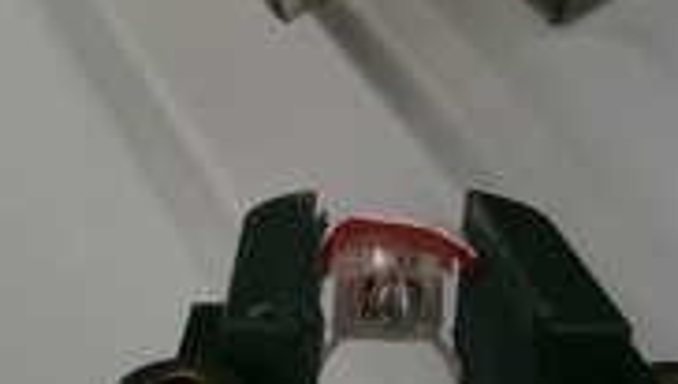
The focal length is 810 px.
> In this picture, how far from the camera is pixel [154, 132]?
23.5 cm
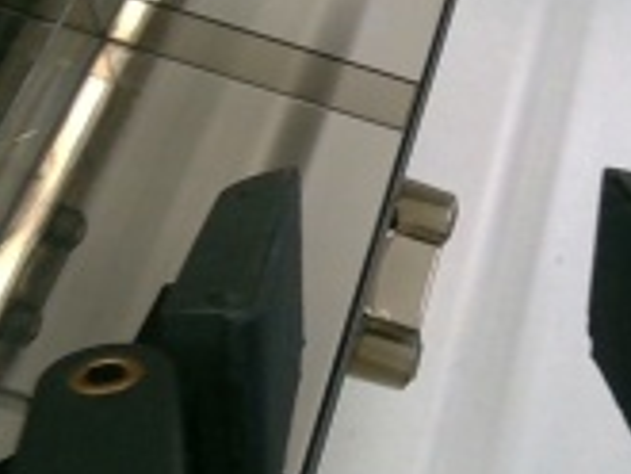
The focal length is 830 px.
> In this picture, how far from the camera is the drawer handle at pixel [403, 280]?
13.8 cm
